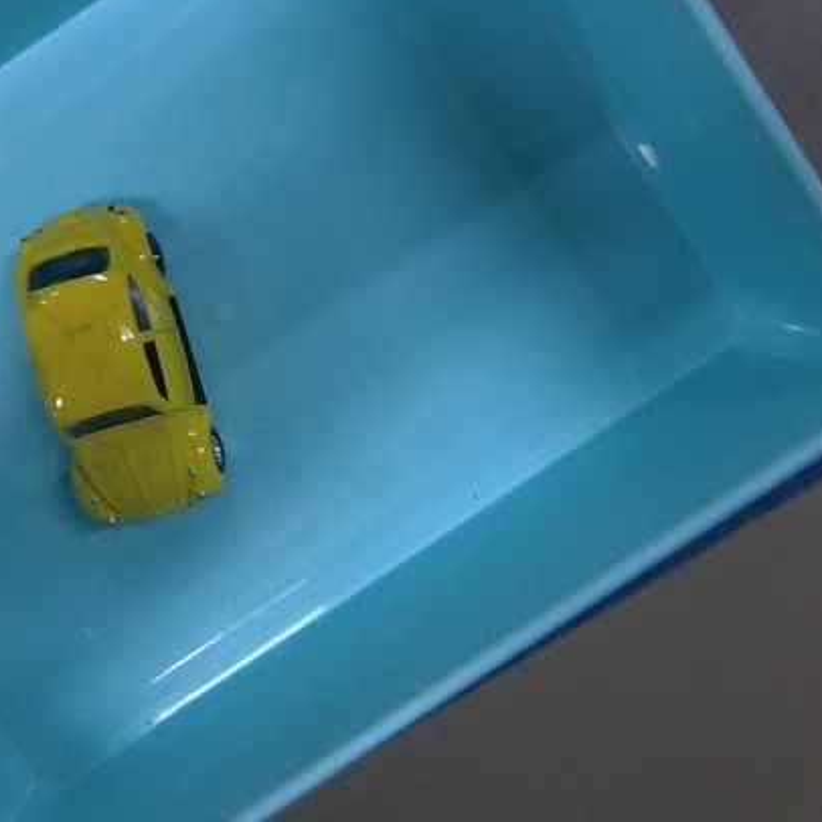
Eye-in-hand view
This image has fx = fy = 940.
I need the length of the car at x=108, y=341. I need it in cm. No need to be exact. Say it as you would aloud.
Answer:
eleven centimetres
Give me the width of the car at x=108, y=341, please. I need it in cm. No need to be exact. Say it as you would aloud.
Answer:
five centimetres
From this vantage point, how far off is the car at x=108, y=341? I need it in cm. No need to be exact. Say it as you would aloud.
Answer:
twenty-nine centimetres
